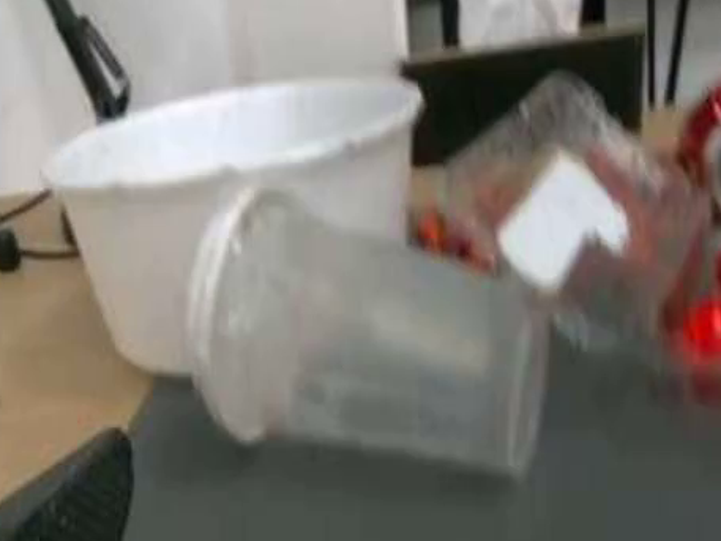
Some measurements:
**Question:** Please tell me whether the spot at pixel (590, 390) or the spot at pixel (79, 355) is farther from the camera. Use a full sentence.
**Answer:** Comparing how far the spot at pixel (590, 390) and the spot at pixel (79, 355) are from the camera, the farther is the spot at pixel (79, 355).

**Question:** What's the depth of the spot at pixel (567, 38) in this frame, in cm? Use a full sentence.
**Answer:** The camera's distance to the spot at pixel (567, 38) comes out to 69.2 cm.

**Question:** From the spot at pixel (567, 38), how far is the spot at pixel (295, 202), in cm? Use a full sentence.
**Answer:** The spot at pixel (567, 38) and the spot at pixel (295, 202) sit about 43.7 cm from each other.

**Question:** Does the camera see the spot at pixel (480, 174) from a shorter distance than the spot at pixel (78, 530)? True or false?
**Answer:** False.

**Question:** What's the distance from my viewpoint to the spot at pixel (709, 164), in cm? Use a full sentence.
**Answer:** From the lens, the spot at pixel (709, 164) is about 47.8 cm away.

**Question:** How far from the camera would you say the spot at pixel (295, 202) is, in cm? Use a full sentence.
**Answer:** The spot at pixel (295, 202) lies at roughly 33.2 cm from the camera.

